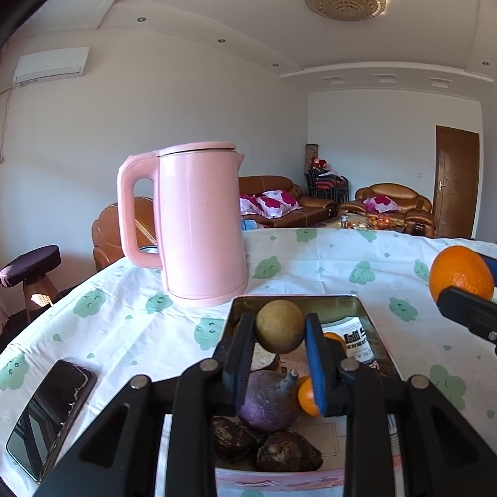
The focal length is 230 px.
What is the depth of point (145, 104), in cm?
173.3
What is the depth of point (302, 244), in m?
0.455
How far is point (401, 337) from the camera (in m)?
0.252
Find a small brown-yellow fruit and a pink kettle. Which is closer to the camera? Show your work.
Small brown-yellow fruit: pixel (280, 327), depth ~ 10.5 cm
Pink kettle: pixel (200, 257), depth ~ 31.0 cm
Comparison: 10.5 < 31.0
Answer: small brown-yellow fruit
